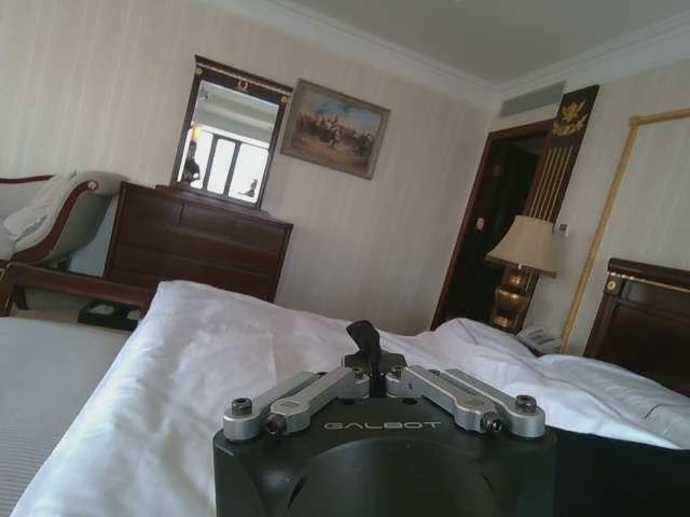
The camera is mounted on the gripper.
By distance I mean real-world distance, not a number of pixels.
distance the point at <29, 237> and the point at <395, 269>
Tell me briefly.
It's about 2.69 meters.
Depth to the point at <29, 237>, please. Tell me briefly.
Maybe 2.47 meters.
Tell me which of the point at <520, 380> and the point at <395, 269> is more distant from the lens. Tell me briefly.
The point at <395, 269> is the more distant one.
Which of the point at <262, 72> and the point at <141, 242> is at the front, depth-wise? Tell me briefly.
The point at <141, 242> sits closer.
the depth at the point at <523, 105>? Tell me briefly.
3.47 meters or so.
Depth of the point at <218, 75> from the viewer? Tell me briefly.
It's about 3.16 meters away.
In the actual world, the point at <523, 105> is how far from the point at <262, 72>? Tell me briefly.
I get 2.12 meters.
